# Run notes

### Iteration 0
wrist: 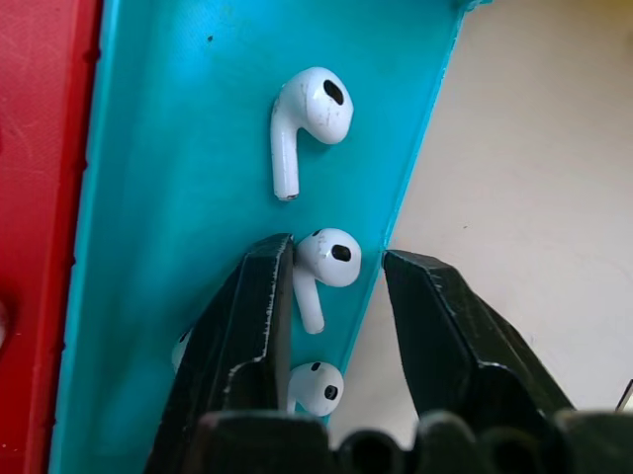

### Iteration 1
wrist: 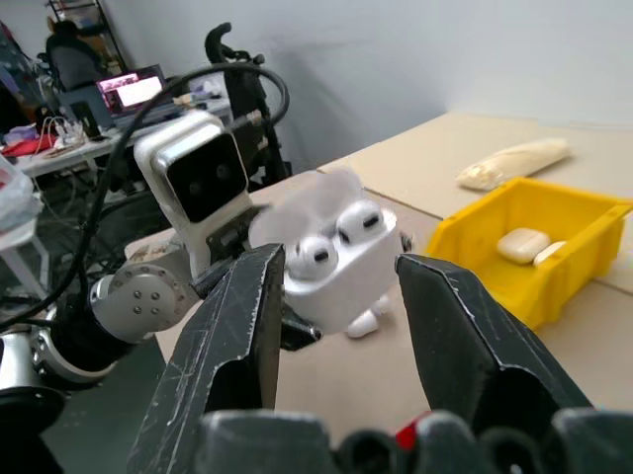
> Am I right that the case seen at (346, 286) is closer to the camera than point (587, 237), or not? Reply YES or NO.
YES
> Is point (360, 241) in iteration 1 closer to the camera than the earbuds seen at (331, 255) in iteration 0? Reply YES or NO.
NO
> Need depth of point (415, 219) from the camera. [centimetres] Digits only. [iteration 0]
10.4
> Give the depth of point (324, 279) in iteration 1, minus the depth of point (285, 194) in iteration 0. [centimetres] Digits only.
6.7
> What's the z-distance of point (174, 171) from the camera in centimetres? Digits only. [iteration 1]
19.2
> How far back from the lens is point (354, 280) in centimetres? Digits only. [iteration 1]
16.2
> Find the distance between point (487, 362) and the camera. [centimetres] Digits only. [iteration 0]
6.1
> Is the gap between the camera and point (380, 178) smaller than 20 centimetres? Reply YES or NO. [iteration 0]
YES
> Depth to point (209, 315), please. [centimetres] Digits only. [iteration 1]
6.6
